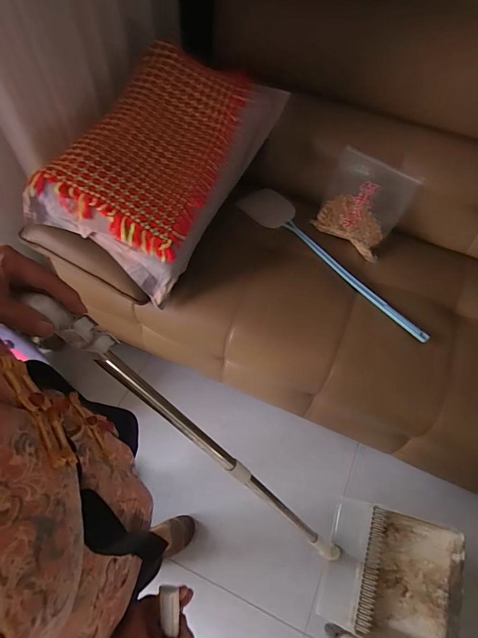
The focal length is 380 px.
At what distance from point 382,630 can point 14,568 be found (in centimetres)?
84.8

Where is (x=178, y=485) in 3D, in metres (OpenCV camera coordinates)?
(-0.188, 0.516, 1.180)

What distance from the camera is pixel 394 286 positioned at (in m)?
1.072

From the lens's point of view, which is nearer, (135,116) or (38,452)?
(38,452)

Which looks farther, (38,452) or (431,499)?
(431,499)

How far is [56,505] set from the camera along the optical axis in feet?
0.781

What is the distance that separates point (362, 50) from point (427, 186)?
0.474m

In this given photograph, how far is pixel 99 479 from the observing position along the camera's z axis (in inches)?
14.10

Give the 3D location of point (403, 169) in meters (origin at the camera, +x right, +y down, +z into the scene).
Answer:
(0.478, -0.436, 1.111)

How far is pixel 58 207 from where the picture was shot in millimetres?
881

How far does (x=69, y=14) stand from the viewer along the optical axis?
1013 millimetres

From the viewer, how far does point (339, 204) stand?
114.0 cm

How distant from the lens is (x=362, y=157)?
1108 millimetres

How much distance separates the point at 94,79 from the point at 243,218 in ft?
1.918

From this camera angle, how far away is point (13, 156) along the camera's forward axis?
1.026 metres

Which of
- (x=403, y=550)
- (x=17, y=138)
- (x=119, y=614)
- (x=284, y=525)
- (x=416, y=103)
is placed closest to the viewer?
(x=119, y=614)

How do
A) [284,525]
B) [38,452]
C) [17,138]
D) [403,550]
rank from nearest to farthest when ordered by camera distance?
[38,452] < [403,550] < [17,138] < [284,525]

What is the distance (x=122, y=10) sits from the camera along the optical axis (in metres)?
1.231

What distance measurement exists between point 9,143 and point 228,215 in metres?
0.606

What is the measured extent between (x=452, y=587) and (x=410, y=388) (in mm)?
411

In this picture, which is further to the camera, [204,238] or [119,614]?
[204,238]

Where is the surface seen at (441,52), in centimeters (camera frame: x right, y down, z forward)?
(58.5, -76.9, 110.3)

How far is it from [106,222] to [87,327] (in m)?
0.596
